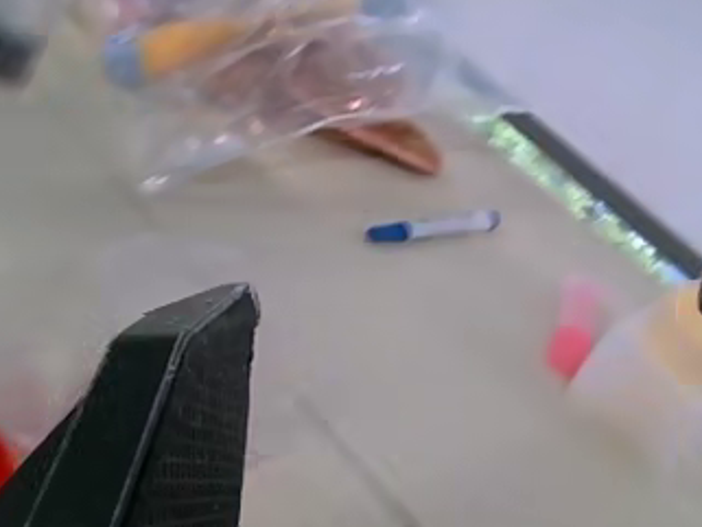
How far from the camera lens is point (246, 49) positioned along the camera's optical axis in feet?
1.99

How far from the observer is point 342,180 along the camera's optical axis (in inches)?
23.47

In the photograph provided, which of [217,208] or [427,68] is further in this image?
[427,68]

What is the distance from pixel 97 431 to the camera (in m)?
0.07

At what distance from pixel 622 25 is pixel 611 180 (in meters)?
0.14

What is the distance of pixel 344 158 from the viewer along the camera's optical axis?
0.62 metres

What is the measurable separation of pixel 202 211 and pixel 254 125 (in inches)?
3.77

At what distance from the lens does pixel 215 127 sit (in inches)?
22.27

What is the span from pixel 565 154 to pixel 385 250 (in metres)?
0.38

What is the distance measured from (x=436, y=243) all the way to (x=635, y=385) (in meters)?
0.16

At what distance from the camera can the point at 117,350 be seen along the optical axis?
7.7 cm

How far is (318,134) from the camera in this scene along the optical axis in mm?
640

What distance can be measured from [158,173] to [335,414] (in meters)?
0.20

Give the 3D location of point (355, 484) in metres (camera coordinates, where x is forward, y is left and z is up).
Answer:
(0.374, -0.002, -0.096)

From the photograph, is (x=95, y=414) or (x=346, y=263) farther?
(x=346, y=263)

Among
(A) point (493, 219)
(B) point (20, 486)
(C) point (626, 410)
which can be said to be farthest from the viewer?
(A) point (493, 219)

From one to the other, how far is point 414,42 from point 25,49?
18.13 inches

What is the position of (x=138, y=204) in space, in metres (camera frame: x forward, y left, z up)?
(0.492, 0.119, 0.033)

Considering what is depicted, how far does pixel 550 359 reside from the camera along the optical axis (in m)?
0.50

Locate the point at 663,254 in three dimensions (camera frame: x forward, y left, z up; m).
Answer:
(0.771, -0.283, 0.008)

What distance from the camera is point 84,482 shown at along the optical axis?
0.06m

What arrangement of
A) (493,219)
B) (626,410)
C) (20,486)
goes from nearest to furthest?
(20,486) → (626,410) → (493,219)
